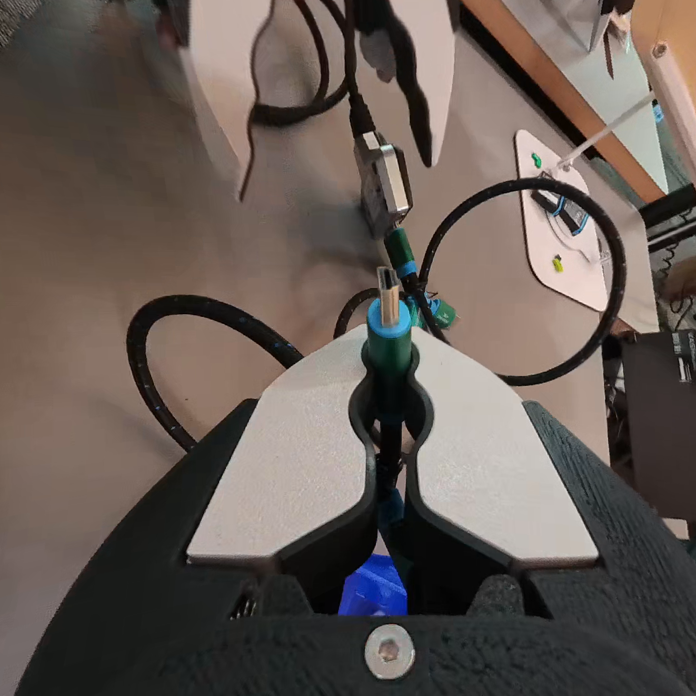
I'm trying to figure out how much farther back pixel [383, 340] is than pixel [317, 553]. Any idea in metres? 0.032 metres
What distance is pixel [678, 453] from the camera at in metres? 0.481 metres
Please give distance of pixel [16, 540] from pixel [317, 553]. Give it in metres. 0.188 metres
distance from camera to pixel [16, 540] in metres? 0.192 metres
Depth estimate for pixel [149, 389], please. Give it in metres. 0.200 metres
